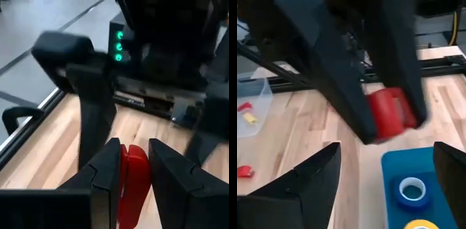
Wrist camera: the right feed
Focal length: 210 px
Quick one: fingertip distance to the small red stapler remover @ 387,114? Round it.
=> roughly 4 cm
